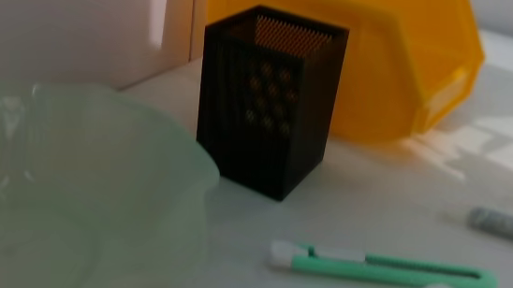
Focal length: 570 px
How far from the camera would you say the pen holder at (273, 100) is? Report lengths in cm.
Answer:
Roughly 35.0 centimetres from the viewpoint.
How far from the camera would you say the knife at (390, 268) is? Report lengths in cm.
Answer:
Roughly 31.7 centimetres from the viewpoint.
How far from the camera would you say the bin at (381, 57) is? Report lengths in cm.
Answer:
Roughly 40.8 centimetres from the viewpoint.
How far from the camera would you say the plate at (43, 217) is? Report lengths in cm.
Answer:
Roughly 33.6 centimetres from the viewpoint.
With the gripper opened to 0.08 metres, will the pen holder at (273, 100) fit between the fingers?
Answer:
No
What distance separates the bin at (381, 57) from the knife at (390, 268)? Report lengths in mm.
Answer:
It's about 155 millimetres.
